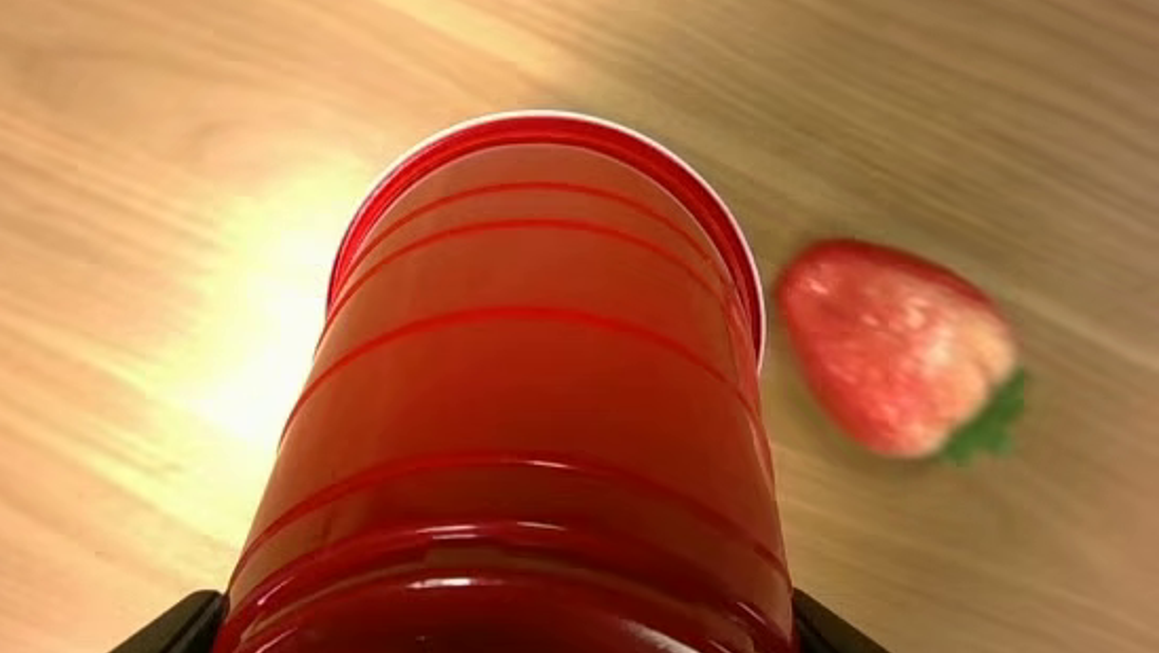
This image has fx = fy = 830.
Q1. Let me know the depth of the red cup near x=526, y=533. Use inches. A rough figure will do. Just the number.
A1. 3

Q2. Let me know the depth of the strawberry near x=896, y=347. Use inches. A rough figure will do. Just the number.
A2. 10

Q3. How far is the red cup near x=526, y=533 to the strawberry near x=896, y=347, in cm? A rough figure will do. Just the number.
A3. 21

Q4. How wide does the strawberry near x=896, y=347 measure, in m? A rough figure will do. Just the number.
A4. 0.06

